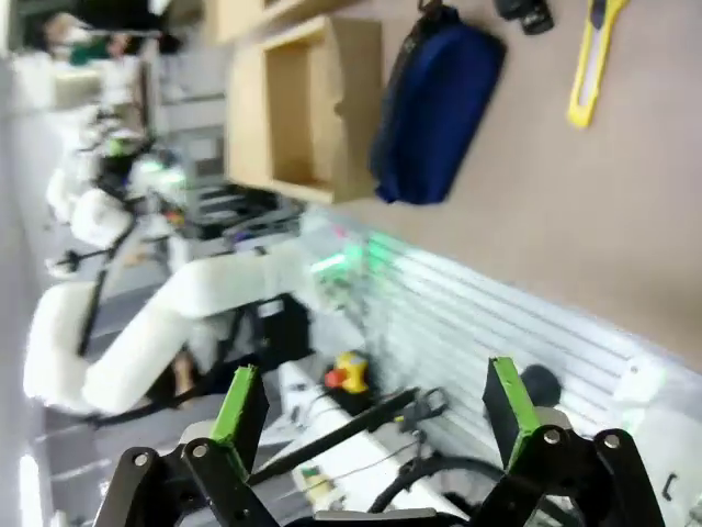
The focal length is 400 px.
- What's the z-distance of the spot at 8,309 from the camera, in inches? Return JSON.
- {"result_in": 119.9}
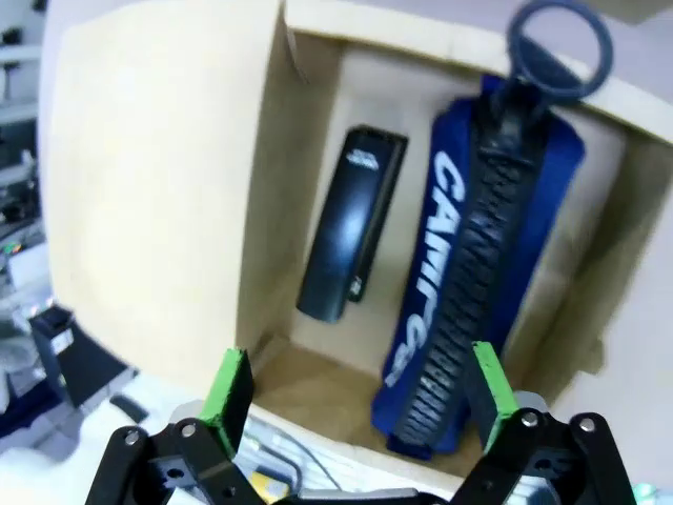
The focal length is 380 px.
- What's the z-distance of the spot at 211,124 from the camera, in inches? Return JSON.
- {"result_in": 6.7}
